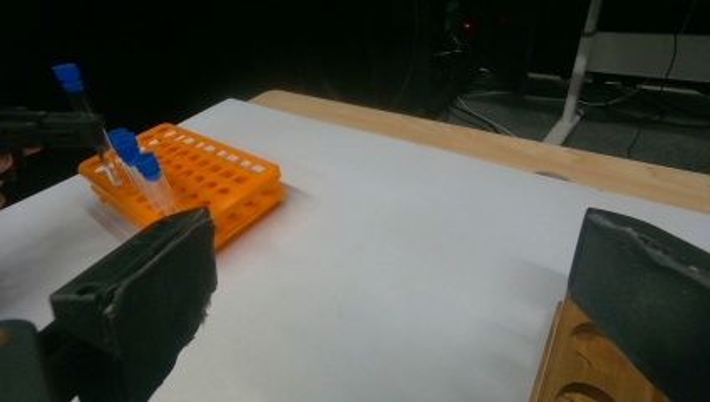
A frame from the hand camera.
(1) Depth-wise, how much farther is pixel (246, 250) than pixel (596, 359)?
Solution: About 20.3 centimetres
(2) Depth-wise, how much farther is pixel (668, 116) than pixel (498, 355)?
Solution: About 127.4 centimetres
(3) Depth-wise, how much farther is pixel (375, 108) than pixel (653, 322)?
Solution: About 160.3 centimetres
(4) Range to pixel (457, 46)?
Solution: About 180.9 centimetres
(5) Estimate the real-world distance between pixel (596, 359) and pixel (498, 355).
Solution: About 10.0 centimetres
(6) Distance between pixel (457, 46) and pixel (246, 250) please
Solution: About 179.1 centimetres
